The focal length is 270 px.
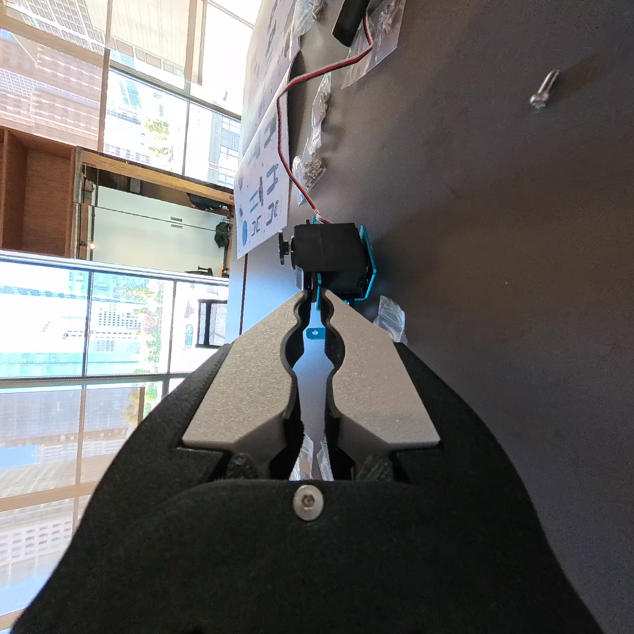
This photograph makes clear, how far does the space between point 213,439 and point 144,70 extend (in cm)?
440.3

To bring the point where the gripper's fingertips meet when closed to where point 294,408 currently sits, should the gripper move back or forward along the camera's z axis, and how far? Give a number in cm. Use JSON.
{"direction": "back", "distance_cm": 7.8}

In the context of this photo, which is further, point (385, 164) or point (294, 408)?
point (385, 164)

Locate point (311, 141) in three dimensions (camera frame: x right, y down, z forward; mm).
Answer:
(-5, -167, 253)

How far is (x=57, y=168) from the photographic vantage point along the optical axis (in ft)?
7.854

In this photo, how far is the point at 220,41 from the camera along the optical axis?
10.716 feet

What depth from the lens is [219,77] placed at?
3299mm

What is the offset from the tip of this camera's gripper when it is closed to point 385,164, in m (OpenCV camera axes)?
(0.044, -0.082, 0.016)

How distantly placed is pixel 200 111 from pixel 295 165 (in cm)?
405.9

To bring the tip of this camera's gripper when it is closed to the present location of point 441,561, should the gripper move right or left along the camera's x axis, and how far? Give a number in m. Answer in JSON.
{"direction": "right", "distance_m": 0.021}

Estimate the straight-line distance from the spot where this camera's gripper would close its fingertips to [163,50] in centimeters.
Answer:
448.8

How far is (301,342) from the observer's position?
107mm

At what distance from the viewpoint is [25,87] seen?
2.469 m

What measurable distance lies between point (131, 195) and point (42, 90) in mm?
1034

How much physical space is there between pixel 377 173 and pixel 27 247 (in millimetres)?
3424

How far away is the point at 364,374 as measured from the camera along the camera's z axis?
83 mm

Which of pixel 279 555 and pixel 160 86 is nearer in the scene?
pixel 279 555

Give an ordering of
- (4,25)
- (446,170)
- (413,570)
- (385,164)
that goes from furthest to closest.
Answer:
(4,25)
(385,164)
(446,170)
(413,570)

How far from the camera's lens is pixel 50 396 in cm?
270.3

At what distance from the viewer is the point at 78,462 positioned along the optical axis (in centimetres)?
284.2

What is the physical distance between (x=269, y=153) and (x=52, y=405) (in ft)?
12.141

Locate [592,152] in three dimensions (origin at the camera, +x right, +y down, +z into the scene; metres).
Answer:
(0.086, -0.051, 0.083)

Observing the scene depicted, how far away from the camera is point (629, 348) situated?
7.4cm

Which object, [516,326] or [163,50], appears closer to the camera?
[516,326]

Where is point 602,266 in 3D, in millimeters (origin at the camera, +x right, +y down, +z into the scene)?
(85, -15, 79)

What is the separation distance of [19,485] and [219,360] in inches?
165.71

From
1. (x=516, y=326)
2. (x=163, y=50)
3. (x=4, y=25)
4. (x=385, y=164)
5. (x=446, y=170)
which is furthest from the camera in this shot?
(x=163, y=50)
